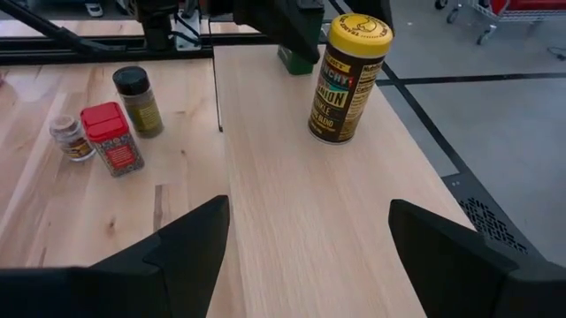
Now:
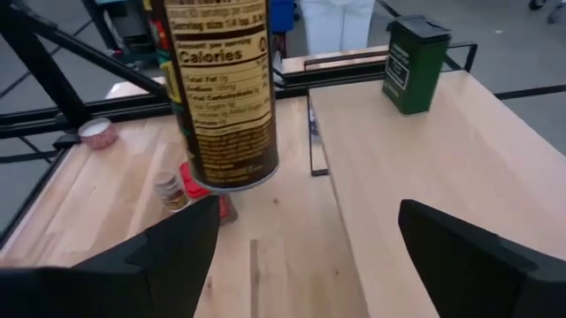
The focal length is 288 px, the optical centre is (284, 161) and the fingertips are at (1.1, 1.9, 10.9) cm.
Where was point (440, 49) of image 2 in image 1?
[316, 21]
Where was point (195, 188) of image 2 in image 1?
[96, 133]
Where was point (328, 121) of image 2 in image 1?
[227, 80]
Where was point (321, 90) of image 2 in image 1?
[223, 49]
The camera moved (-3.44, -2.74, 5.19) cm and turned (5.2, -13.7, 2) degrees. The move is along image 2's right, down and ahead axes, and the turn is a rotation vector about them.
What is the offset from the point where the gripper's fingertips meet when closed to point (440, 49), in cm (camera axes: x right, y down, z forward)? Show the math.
Same point in image 1: (316, 21)
Lens distortion: small
Corrected for the turn = (316, 21) rotated by (-5.2, 13.7, -2) degrees = (382, 43)
Shift in x = 382 − 440 = -58 px
Pixels from centre = 382 − 284 = 98 px
Depth = (focal length × move right − pixels from centre × move ahead) / shift = (288 × (-3.44) − 98 × 5.19) / (-58) = (-990.72 − 508.62) / (-58) = -1499.34 / (-58) = 25.9 cm
Right of the camera ≈ 14.2 cm
Down from the camera ≈ -10.2 cm
Offset = (right, down, depth) − fingertips = (14.2, -10.2, 25.9) − (1.1, 1.9, 10.9) = (13.1, -12.1, 15.0) cm
Would the fingertips close on that exact spot? no
